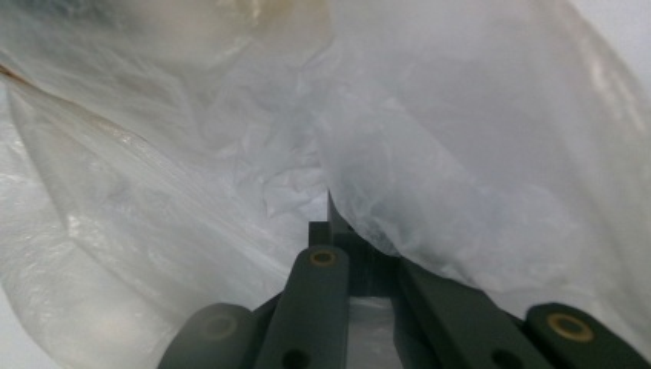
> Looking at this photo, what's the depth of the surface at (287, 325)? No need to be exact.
2 in
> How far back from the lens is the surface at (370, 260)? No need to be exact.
3 in
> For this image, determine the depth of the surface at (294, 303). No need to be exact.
2 in
